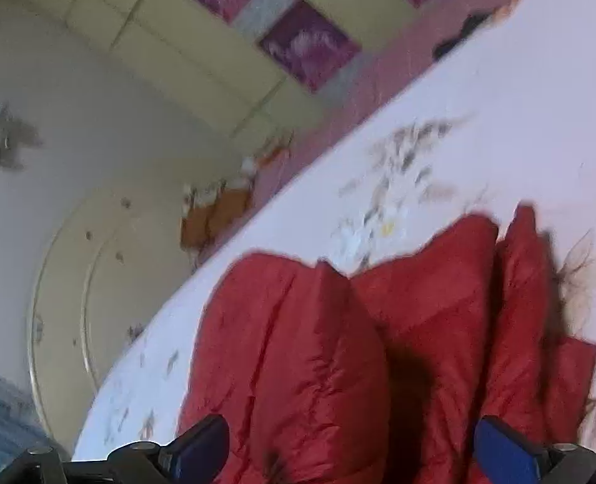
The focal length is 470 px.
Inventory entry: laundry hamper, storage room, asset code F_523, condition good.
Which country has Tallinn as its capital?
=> Tallinn is the capital of Estonia.
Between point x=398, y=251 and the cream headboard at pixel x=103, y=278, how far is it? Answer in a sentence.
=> Point x=398, y=251 lies at a distance from the cream headboard at pixel x=103, y=278 of about 1.60 m.
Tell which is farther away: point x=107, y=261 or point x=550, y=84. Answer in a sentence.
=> Between point x=107, y=261 and point x=550, y=84, the one lying at greater depth is point x=107, y=261.
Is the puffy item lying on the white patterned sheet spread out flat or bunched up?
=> It is bunched up, with raised folds.
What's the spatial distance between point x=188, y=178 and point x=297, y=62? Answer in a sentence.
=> Between point x=188, y=178 and point x=297, y=62, the distance is 0.87 m.
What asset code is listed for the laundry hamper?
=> The asset code listed for the laundry hamper is F_523.
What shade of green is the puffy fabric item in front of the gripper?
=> It's red, not green.
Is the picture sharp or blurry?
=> The picture is rather soft and blurry, especially in the background.
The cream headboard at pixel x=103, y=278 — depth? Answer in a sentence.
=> The estimated depth of the cream headboard at pixel x=103, y=278 from the camera is 1.74 m.
